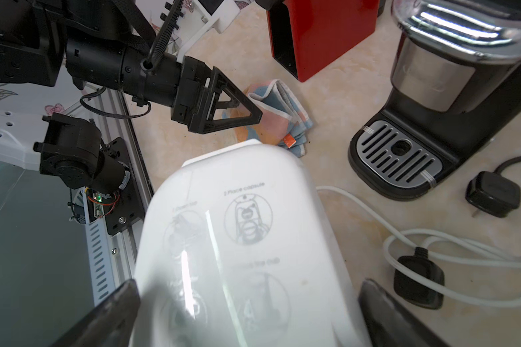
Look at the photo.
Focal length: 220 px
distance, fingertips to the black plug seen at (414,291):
24cm
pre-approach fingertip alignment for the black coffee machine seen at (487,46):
right by 13cm, then up by 9cm
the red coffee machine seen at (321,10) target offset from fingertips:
right by 11cm, then up by 14cm, then forward by 36cm
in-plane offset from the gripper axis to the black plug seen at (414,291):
right by 18cm, then down by 13cm
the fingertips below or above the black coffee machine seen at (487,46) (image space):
below
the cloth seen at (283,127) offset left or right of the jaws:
right by 5cm
